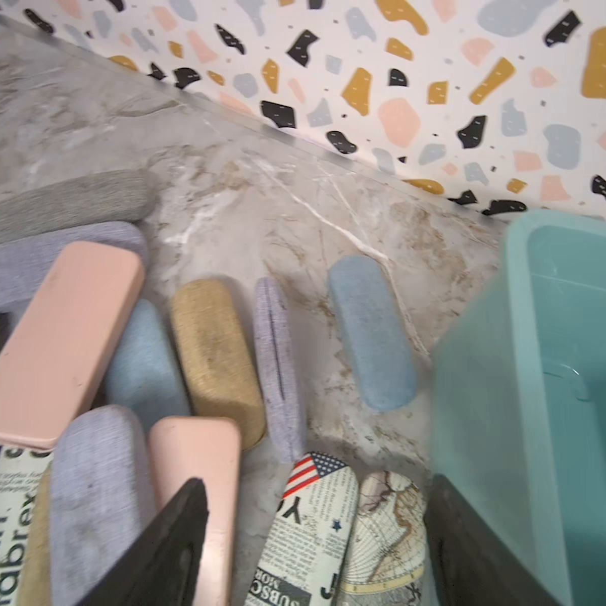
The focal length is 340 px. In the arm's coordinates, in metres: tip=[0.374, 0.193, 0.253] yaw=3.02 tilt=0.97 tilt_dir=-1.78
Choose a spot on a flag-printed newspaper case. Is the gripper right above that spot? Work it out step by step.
Flag-printed newspaper case: at (311, 530)
Going straight down, the gripper lands at: (288, 500)
Error right in the image ~ 0.018 m
Error up in the image ~ -0.019 m
Image right, in the arm's axes = (cos(yaw), sin(yaw)) = (cos(3.02), sin(3.02)) = (-0.993, 0.121)
Image up, in the arm's axes = (-sin(yaw), cos(yaw)) = (-0.121, -0.993)
Move = error right * image right + error up * image up = 0.018 * (-0.993, 0.121) + (-0.019) * (-0.121, -0.993) = (-0.016, 0.021) m
Target = tip + move = (0.374, 0.193) + (-0.016, 0.021) = (0.358, 0.214) m
Length of the move = sqrt((-0.016)**2 + 0.021**2) = 0.026 m
Lined up (within 0.02 m)? 0.026 >= 0.02, so no
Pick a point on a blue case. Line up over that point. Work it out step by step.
Blue case: at (370, 335)
Going straight down, the gripper lands at: (288, 500)
Error right in the image ~ 0.072 m
Error up in the image ~ 0.133 m
Image right, in the arm's axes = (cos(yaw), sin(yaw)) = (cos(3.02), sin(3.02)) = (-0.993, 0.121)
Image up, in the arm's axes = (-sin(yaw), cos(yaw)) = (-0.121, -0.993)
Move = error right * image right + error up * image up = 0.072 * (-0.993, 0.121) + 0.133 * (-0.121, -0.993) = (-0.088, -0.123) m
Target = tip + move = (0.374, 0.193) + (-0.088, -0.123) = (0.286, 0.070) m
Length of the move = sqrt((-0.088)**2 + (-0.123)**2) = 0.151 m
Lined up before the move (within 0.02 m)? 0.151 >= 0.02, so no
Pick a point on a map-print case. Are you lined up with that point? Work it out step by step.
Map-print case: at (386, 524)
Going straight down, the gripper lands at: (288, 500)
Error right in the image ~ 0.077 m
Error up in the image ~ -0.015 m
Image right, in the arm's axes = (cos(yaw), sin(yaw)) = (cos(3.02), sin(3.02)) = (-0.993, 0.121)
Image up, in the arm's axes = (-sin(yaw), cos(yaw)) = (-0.121, -0.993)
Move = error right * image right + error up * image up = 0.077 * (-0.993, 0.121) + (-0.015) * (-0.121, -0.993) = (-0.075, 0.024) m
Target = tip + move = (0.374, 0.193) + (-0.075, 0.024) = (0.299, 0.217) m
Length of the move = sqrt((-0.075)**2 + 0.024**2) = 0.079 m
Lined up (within 0.02 m)? 0.079 >= 0.02, so no
